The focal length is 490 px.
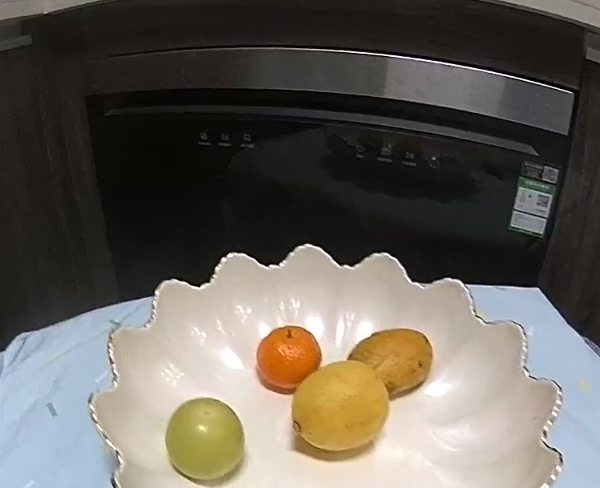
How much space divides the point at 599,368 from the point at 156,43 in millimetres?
587

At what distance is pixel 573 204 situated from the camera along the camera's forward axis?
0.50 m

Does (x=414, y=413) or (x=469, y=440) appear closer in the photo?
(x=469, y=440)

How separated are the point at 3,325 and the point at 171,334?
1.196ft

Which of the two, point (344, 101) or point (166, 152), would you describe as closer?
point (344, 101)

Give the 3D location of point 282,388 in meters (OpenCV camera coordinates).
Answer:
(-0.012, 0.104, 0.343)

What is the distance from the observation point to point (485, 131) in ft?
1.67

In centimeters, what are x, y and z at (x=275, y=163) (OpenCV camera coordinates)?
(-2.8, -9.8, 58.8)

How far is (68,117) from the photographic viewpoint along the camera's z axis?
61.9 cm

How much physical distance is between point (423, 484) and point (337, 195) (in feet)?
1.23

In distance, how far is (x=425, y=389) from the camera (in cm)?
34.9

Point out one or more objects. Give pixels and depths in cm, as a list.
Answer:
- mango [392, 360]: 33.2 cm
- lemon [340, 406]: 27.2 cm
- built-in oven [330, 184]: 58.2 cm
- light blue cloth [58, 409]: 31.6 cm
- green fruit [203, 438]: 25.3 cm

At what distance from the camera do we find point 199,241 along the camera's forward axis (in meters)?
0.67

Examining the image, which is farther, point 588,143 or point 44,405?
point 588,143

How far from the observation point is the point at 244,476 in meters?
0.27

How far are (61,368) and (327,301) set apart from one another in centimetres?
22.4

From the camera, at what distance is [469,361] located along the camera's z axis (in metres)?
0.34

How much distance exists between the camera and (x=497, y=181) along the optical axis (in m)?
0.52
